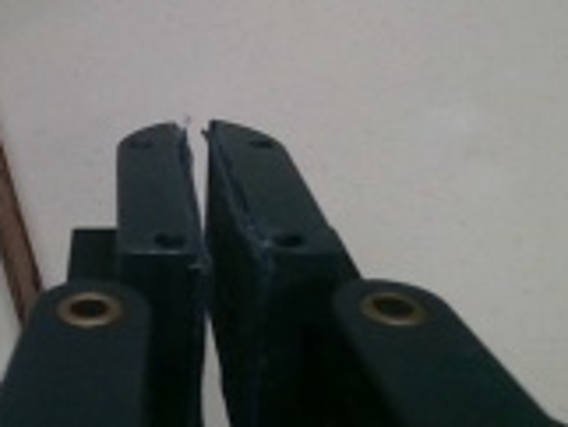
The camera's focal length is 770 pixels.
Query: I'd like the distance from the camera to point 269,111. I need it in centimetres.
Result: 17.4cm.
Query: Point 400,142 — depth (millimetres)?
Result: 178mm.
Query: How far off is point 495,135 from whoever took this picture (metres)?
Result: 0.185m.
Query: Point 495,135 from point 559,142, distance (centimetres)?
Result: 1.4cm.
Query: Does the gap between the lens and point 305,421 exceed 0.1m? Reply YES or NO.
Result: NO.
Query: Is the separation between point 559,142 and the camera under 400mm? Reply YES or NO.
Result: YES.
